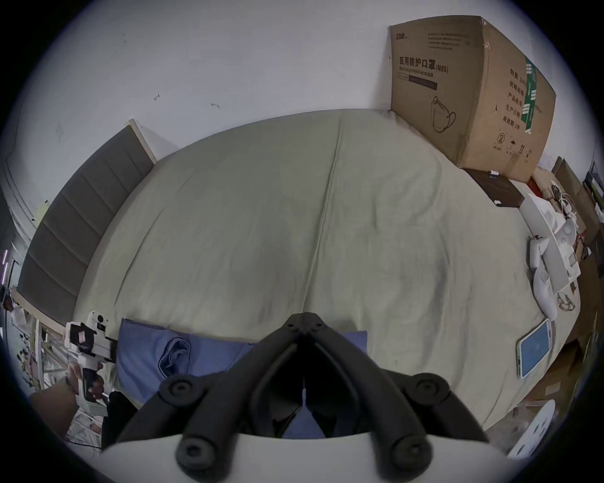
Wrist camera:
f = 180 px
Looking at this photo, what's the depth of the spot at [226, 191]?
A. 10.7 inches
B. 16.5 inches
B. 16.5 inches
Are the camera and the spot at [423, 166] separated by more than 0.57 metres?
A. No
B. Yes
A. No
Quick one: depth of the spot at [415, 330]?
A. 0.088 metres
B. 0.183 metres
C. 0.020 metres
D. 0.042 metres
B. 0.183 metres
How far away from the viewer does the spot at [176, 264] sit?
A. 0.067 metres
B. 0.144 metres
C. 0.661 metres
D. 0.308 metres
D. 0.308 metres
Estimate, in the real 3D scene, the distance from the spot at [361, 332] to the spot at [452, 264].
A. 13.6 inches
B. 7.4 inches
B. 7.4 inches
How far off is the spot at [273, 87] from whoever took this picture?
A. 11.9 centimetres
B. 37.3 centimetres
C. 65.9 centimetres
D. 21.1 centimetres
C. 65.9 centimetres
